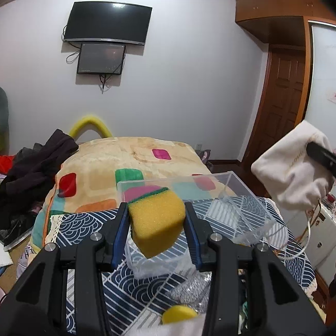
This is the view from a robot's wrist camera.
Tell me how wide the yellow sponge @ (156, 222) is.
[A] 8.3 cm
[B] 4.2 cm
B

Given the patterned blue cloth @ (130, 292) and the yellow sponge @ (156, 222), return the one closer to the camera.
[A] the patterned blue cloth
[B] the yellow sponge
B

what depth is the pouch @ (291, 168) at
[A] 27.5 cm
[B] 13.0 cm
B

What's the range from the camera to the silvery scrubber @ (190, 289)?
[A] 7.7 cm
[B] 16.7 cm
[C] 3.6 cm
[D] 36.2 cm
B

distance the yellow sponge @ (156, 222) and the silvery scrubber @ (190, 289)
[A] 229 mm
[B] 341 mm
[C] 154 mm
C

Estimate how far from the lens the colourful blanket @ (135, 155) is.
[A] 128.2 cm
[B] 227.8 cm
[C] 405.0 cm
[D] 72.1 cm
D

